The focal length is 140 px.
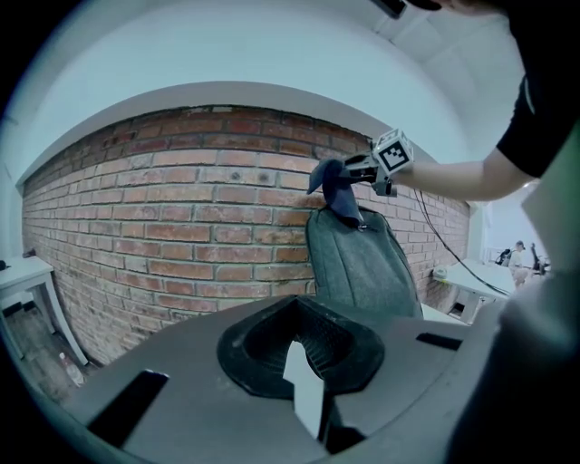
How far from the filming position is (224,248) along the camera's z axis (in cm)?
37.8

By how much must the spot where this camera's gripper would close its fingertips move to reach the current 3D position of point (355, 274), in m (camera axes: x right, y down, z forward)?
(0.117, 0.034, 0.139)

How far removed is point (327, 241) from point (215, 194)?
1.119ft

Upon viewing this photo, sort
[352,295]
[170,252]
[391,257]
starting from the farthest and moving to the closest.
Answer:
[170,252], [391,257], [352,295]

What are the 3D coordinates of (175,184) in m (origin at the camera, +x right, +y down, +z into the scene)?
(-0.360, -0.141, 0.329)

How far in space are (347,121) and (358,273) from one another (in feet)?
1.57

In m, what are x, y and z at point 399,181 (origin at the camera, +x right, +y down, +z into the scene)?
(0.269, -0.123, 0.282)

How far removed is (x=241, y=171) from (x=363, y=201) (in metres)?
0.45

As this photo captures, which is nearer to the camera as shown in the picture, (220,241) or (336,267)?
(336,267)

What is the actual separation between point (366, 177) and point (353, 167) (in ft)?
0.14

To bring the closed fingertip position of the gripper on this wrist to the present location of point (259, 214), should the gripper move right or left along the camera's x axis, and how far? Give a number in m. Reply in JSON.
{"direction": "left", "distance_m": 0.108}

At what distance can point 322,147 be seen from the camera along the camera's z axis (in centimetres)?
43.5

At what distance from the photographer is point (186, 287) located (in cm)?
35.1

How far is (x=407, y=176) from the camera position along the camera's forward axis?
254 millimetres

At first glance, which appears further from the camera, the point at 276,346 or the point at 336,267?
the point at 336,267

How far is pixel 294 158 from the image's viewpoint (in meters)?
0.41

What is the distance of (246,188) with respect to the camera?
1.266 ft

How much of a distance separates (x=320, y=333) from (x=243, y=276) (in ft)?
1.21

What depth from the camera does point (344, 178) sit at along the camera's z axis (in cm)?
34.0

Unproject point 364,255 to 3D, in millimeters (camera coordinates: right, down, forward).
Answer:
(165, 57, 289)

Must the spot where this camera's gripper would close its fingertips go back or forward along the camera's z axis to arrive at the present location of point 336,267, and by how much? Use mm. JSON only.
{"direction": "forward", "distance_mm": 151}

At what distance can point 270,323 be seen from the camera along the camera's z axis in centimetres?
7.5

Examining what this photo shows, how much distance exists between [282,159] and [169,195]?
374 mm

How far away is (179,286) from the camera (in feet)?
1.13

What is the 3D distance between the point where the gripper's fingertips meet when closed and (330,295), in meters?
0.15

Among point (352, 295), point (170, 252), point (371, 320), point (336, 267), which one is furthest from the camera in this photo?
point (170, 252)

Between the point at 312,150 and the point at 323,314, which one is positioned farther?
the point at 312,150
